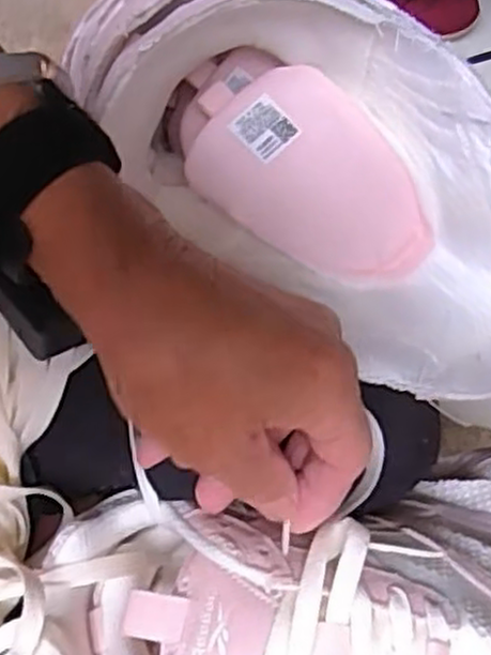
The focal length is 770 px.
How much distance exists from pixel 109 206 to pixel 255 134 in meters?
0.124

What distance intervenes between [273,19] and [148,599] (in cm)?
23.4

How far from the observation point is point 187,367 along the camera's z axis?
0.234 m

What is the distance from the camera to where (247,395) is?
0.241 metres

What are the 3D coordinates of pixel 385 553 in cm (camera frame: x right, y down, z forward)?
(5.6, 8.6, 30.8)

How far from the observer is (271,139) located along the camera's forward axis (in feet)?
1.116

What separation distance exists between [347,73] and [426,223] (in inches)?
3.12

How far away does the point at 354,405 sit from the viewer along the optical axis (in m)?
0.254

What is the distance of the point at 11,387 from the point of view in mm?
311

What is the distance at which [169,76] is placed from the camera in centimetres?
33.7

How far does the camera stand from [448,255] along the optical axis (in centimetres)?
32.6

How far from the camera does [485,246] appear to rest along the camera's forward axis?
318mm

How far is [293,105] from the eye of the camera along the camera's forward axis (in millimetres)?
343

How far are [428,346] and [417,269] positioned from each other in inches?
1.76

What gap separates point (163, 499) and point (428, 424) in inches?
4.60

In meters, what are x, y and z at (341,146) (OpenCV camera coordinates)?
(0.044, -0.083, 0.339)

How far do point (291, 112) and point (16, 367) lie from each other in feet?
0.525

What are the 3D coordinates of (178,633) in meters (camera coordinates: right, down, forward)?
(-0.022, 0.106, 0.289)
